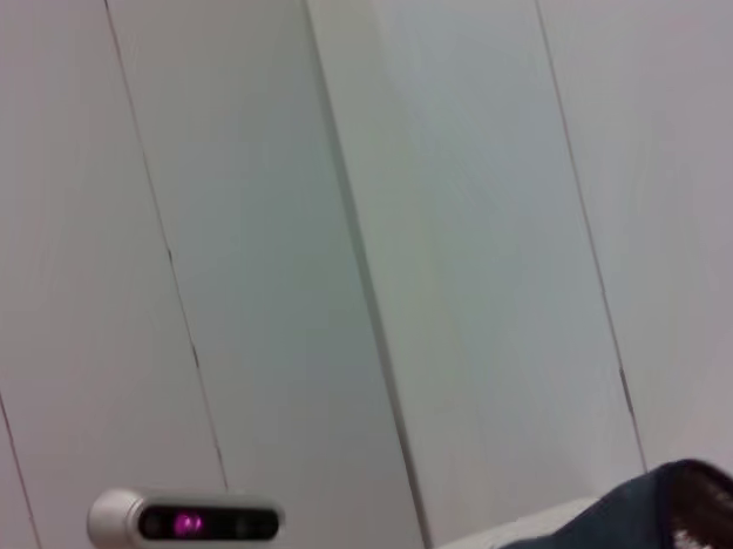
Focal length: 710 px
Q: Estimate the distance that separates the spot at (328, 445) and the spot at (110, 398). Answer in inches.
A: 16 inches.
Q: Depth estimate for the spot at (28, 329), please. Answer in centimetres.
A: 126 centimetres.
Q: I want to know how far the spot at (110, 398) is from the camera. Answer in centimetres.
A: 127 centimetres.
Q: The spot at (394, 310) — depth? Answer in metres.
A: 1.20 metres.
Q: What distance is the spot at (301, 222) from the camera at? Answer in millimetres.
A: 1319 millimetres.
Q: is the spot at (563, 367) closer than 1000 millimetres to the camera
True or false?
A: True.
